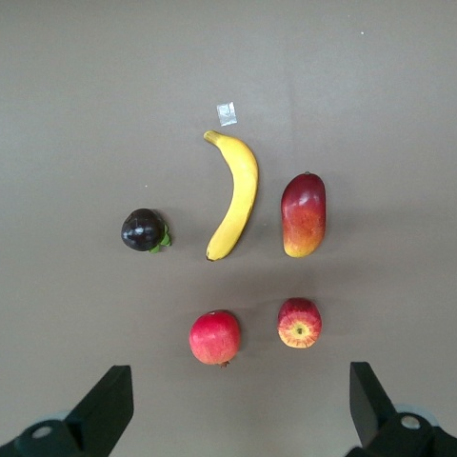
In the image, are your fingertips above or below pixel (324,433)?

Above.

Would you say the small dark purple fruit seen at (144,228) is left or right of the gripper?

Left.

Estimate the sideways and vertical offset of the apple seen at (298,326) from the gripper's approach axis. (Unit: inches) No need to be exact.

Right: 2 inches; down: 4 inches.

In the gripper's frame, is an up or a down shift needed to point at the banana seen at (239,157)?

Up.

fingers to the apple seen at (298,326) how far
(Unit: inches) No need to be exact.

15 inches.

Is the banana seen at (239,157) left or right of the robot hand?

Left.

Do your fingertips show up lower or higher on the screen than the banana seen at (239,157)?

Lower.

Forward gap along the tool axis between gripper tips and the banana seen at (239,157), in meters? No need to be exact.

0.36 meters.

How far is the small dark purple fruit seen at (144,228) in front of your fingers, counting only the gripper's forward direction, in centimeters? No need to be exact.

36 centimeters.

